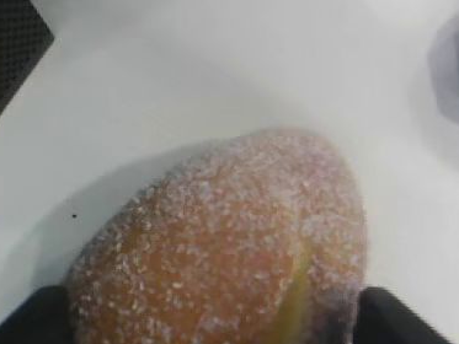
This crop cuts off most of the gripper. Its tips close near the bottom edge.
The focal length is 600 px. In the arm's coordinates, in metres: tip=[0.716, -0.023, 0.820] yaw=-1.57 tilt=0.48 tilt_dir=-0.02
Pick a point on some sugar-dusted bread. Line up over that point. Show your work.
Sugar-dusted bread: at (213, 293)
Spot straight below the gripper: (212, 334)
Error right in the picture ≈ -0.001 m
Error up in the picture ≈ 0.009 m
Picture right, in the arm's axes = (cos(yaw), sin(yaw)) = (cos(-1.57), sin(-1.57)) = (0.001, -1.000)
Picture up, in the arm's axes = (-sin(yaw), cos(yaw)) = (1.000, 0.001)
Move = error right × picture right + error up × picture up = -0.001 × (0.001, -1.000) + 0.009 × (1.000, 0.001) = (0.009, 0.001) m
New position = tip + move = (0.716, -0.023) + (0.009, 0.001) = (0.725, -0.022) m
Distance to move = √(0.009² + 0.001²) = 0.009 m
Lined up before the move (within 0.02 m)? 0.009 < 0.02, so yes
